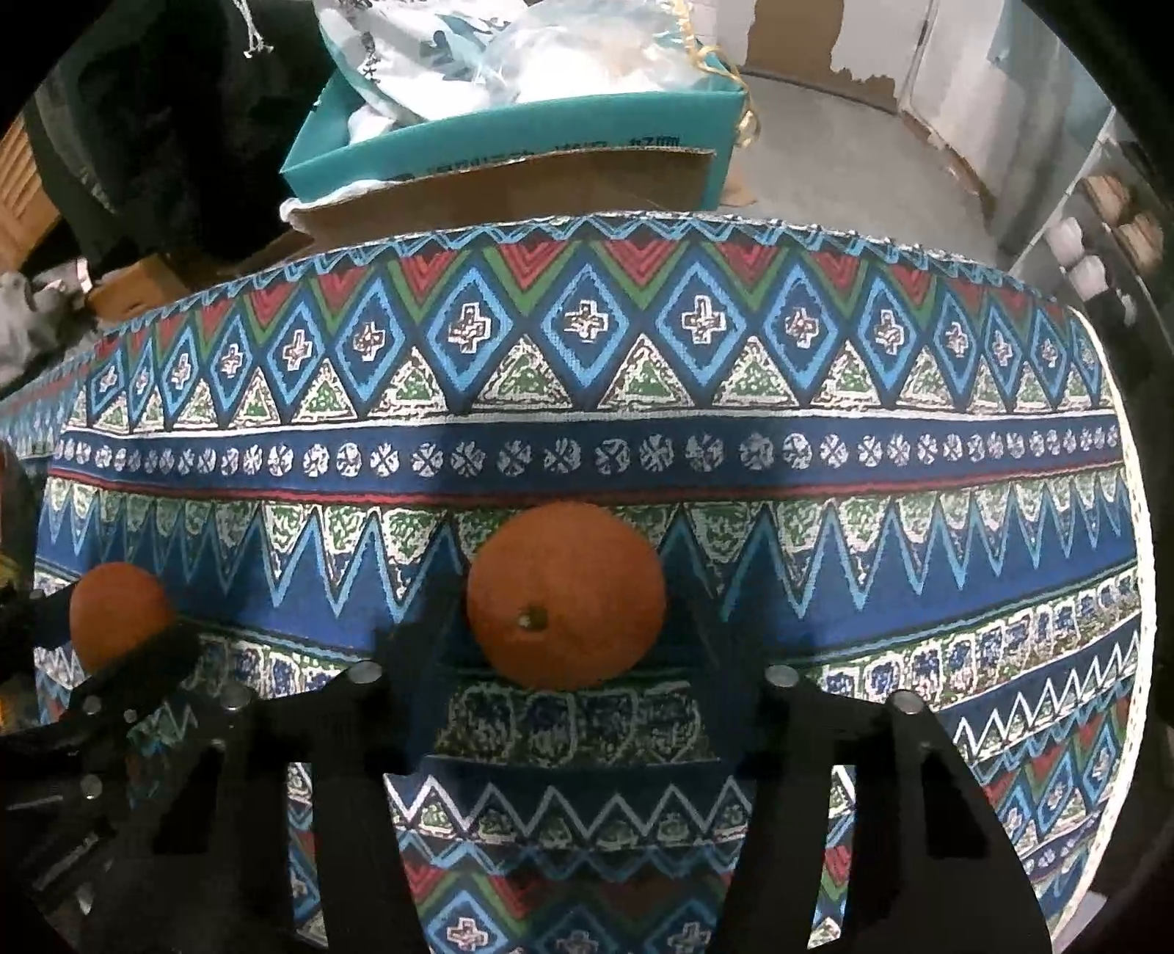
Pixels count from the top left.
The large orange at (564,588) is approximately 4.5 centimetres in width.
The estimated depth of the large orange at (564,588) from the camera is 9.0 centimetres.
